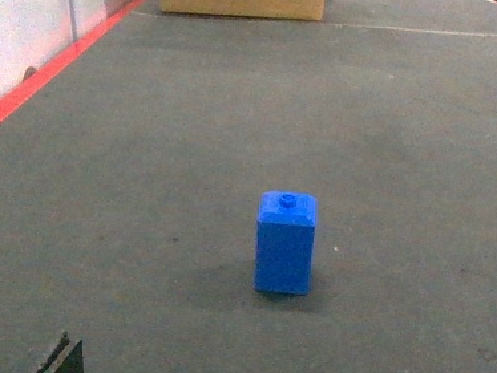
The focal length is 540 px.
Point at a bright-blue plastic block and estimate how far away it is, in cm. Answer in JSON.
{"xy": [287, 213], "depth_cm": 42.0}
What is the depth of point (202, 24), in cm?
138.2
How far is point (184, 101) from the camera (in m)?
0.861
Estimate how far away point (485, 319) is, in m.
0.430
